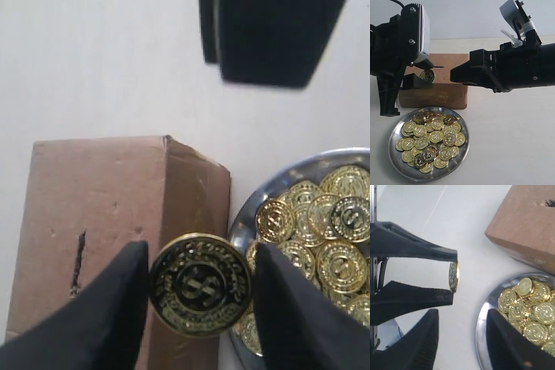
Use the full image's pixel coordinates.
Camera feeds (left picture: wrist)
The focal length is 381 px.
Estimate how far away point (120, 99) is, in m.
0.427
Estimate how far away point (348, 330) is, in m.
0.073
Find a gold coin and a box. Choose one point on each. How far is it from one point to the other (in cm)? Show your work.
Gold coin: at (201, 284), depth: about 11.1 cm
Box: at (95, 209), depth: about 27.5 cm
Offset in the image plane: about 7.7 cm
Depth offset = 27.5 - 11.1 = 16.4 cm
Straight-line distance = sqrt(offset in the image plane^2 + depth offset^2) = sqrt(7.7^2 + 16.4^2) = 18.1 cm
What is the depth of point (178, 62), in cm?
39.7
